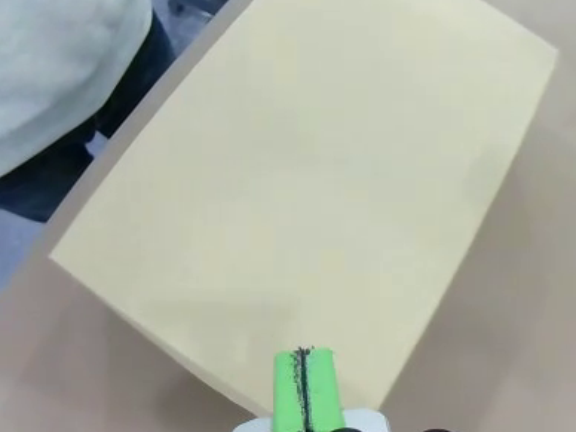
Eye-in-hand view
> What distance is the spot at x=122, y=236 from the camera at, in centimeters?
31.5cm.
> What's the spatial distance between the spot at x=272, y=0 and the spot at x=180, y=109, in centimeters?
10.6cm.
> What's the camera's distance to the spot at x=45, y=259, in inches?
16.3in.
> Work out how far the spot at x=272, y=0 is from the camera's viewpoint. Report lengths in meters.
0.364m.
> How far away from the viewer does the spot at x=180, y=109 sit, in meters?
0.340m.
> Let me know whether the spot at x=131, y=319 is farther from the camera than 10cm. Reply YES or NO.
YES.
